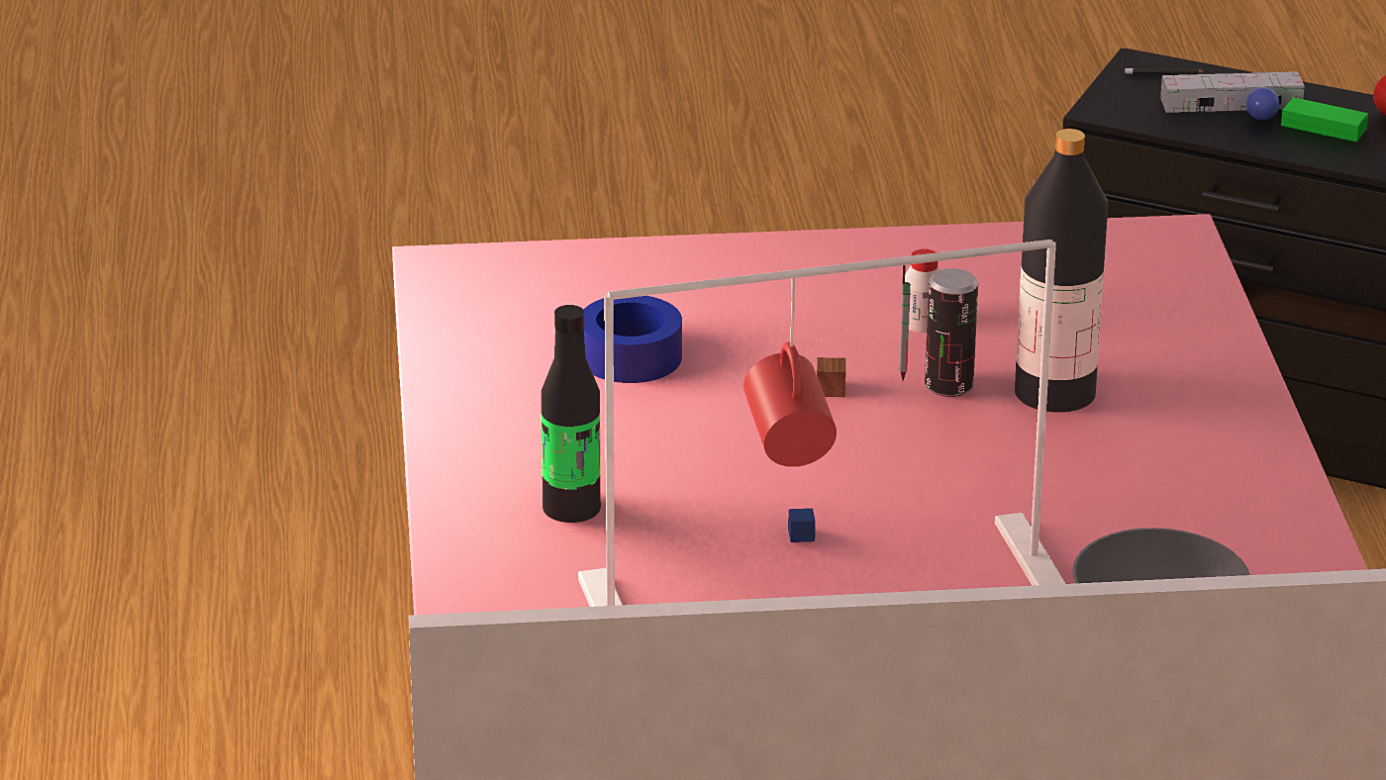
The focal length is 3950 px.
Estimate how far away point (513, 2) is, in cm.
707.2
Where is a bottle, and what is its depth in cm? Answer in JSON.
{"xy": [570, 426], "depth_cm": 399.1}
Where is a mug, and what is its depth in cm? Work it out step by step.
Position in the image: (789, 409)
Edges: (769, 356), (809, 463)
Span in the image = sqrt((809 - 769)^2 + (463 - 356)^2) = 114 px
True span: about 11.2 cm
Depth = focal length * true span / span in the image = 3950 * 11.2 / 114 = 388.1 cm
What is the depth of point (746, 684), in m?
3.52
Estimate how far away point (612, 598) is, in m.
3.87
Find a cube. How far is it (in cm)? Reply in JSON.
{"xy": [801, 525], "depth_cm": 400.8}
